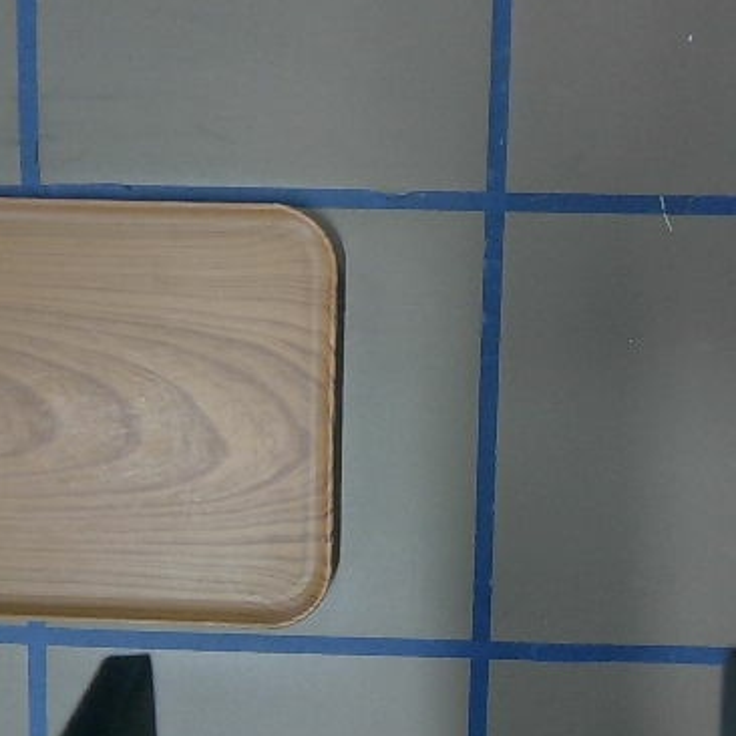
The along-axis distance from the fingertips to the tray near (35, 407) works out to 34.1 cm.
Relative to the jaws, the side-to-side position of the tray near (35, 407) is 18.7 cm left.
